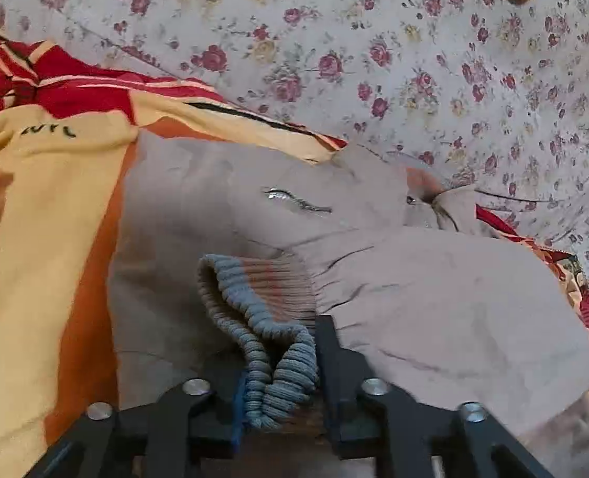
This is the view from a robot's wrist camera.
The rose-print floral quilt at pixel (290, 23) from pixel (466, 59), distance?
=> around 233 millimeters
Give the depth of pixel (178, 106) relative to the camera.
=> around 240 millimeters
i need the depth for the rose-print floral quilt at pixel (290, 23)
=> around 259 millimeters
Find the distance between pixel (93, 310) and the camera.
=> around 123 millimeters
